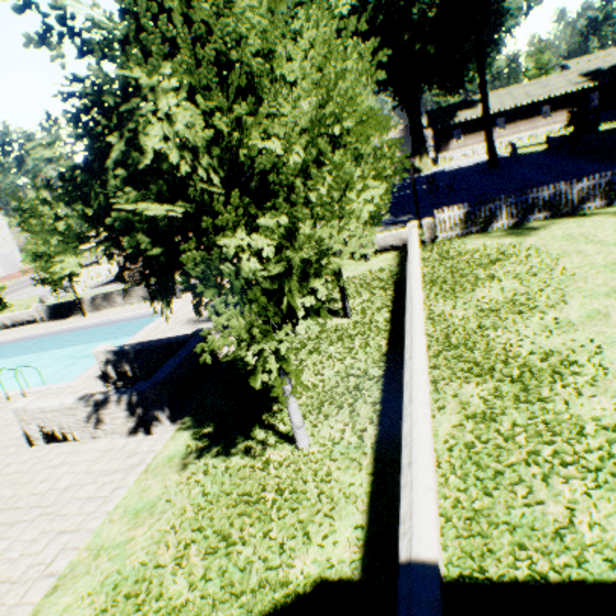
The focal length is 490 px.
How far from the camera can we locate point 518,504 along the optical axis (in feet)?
19.0

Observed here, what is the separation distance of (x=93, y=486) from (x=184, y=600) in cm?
380

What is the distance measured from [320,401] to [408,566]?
520 centimetres

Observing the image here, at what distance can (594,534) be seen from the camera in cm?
523

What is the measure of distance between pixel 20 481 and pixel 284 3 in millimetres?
9572

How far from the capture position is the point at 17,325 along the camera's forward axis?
26.3 metres

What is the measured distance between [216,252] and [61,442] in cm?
711

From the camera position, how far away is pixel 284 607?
5099 millimetres

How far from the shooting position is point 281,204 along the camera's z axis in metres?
6.02

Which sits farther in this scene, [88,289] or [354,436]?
[88,289]

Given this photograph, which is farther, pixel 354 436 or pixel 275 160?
pixel 354 436

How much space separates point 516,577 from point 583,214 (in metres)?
17.7

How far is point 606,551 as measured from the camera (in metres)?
5.00

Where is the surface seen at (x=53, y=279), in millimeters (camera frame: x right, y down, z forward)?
(-12268, -1288, 22799)

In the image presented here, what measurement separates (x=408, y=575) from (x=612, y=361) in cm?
626

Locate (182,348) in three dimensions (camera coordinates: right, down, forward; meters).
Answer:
(-3.09, 1.01, 11.64)

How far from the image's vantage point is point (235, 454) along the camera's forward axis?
832 centimetres

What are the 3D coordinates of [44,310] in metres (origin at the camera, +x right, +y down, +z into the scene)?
(-14.37, 0.19, 25.65)

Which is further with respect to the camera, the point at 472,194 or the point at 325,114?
the point at 472,194

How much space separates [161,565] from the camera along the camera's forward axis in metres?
6.10

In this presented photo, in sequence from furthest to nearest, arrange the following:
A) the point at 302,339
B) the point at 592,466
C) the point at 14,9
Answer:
the point at 302,339 > the point at 592,466 > the point at 14,9

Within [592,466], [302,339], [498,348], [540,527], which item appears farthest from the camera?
[302,339]

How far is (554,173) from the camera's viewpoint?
3137cm
